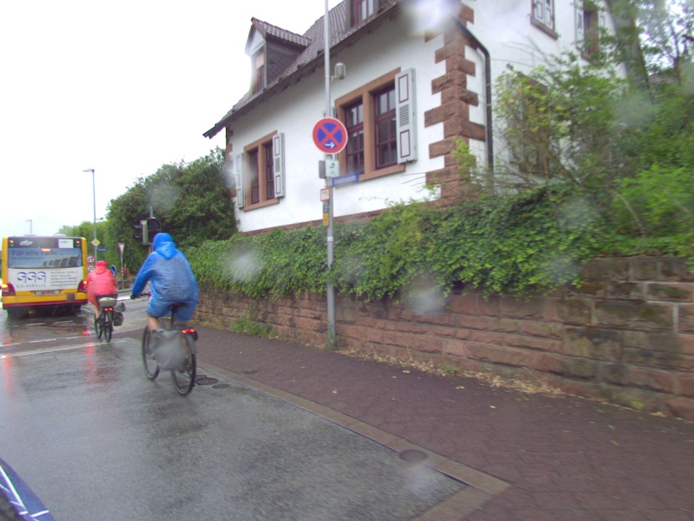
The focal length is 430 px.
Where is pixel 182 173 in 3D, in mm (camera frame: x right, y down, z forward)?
(-5825, -3000, 15465)

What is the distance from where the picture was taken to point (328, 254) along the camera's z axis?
7.81 meters

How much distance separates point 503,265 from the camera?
196 inches

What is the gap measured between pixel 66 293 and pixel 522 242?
15.6 m

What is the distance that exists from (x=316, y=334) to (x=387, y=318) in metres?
1.80

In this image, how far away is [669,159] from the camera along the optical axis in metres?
6.96

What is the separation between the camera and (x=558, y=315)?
4.58 m

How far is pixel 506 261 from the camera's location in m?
4.96

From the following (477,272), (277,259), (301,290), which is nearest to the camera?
(477,272)

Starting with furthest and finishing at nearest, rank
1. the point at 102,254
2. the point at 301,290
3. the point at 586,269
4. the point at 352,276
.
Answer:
1. the point at 102,254
2. the point at 301,290
3. the point at 352,276
4. the point at 586,269

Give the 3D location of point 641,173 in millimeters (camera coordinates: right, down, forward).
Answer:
(4084, -1165, 6004)

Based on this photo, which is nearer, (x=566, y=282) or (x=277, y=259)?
(x=566, y=282)

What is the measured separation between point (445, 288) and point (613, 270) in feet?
6.07

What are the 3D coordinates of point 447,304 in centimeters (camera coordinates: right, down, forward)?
(129, 55, 560)

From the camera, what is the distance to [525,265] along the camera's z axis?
15.7 ft

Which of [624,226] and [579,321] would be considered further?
[624,226]

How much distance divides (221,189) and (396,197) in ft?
27.1

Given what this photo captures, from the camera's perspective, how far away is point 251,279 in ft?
30.9

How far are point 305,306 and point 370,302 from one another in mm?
2097

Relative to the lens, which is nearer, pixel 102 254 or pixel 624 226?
pixel 624 226

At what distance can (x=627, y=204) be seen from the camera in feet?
14.6

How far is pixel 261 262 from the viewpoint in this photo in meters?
9.35

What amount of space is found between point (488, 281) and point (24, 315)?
51.3 feet
